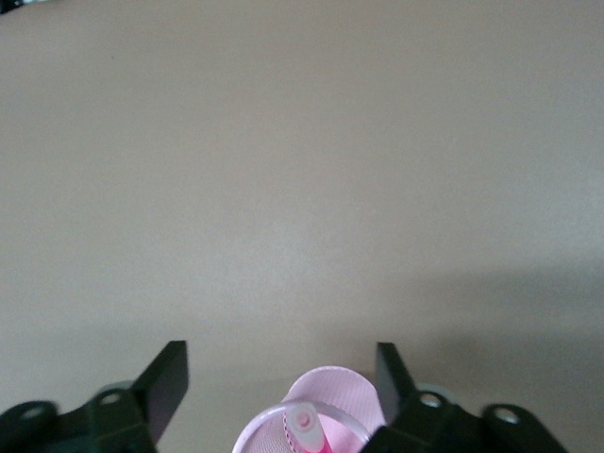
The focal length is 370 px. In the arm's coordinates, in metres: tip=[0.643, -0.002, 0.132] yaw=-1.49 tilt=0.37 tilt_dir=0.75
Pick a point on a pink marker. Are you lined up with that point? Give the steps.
Pink marker: at (306, 427)
Where the gripper would land: (332, 340)
Error right in the image ≈ 0.002 m
Error up in the image ≈ -0.034 m
Image right, in the arm's axes = (cos(yaw), sin(yaw)) = (cos(-1.49), sin(-1.49)) = (0.081, -0.997)
Image up, in the arm's axes = (-sin(yaw), cos(yaw)) = (0.997, 0.081)
Move = error right * image right + error up * image up = 0.002 * (0.081, -0.997) + (-0.034) * (0.997, 0.081) = (-0.034, -0.005) m
Goal = tip + move = (0.643, -0.002) + (-0.034, -0.005) = (0.609, -0.007) m
Distance to move = sqrt((-0.034)^2 + (-0.005)^2) = 0.034 m
Lined up (within 0.02 m)? 0.034 >= 0.02, so no
